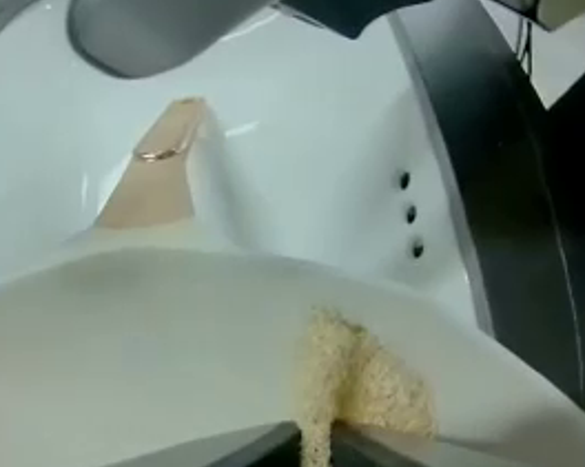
the spot at pixel (213, 231) camera range = 15.3 cm
the spot at pixel (275, 450) camera range = 8.5 cm
the spot at pixel (280, 271) camera range = 13.4 cm
the spot at pixel (78, 133) camera range = 25.8 cm
the spot at pixel (158, 231) camera range = 15.5 cm
